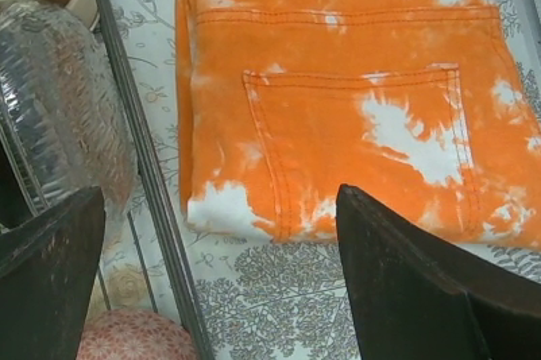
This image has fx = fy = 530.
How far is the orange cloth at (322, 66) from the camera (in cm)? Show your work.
Actual size ~ 23.6 cm
Edges: (177, 68), (514, 64)
Apparent size = sqrt((514 - 177)**2 + (68 - 64)**2) = 337 px
Distance = focal length * actual size / apparent size = 530 * 23.6 / 337 = 37.1 cm
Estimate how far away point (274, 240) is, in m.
0.314
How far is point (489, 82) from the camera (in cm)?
35.7
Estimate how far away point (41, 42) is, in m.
0.252
